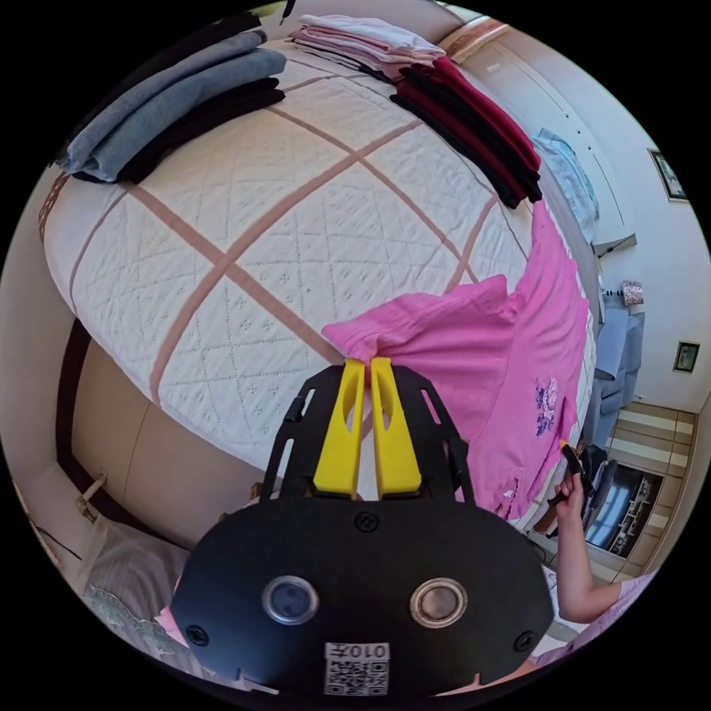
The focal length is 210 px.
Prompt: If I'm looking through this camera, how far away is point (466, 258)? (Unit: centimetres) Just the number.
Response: 28.2

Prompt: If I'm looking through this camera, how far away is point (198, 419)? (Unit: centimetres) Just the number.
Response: 19.3

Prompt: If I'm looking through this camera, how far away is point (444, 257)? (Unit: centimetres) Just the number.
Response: 26.5

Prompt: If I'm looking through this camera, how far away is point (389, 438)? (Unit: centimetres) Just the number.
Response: 7.6

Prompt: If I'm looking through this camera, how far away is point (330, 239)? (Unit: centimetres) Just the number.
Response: 20.5

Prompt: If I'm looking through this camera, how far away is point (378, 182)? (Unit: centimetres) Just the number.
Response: 22.1

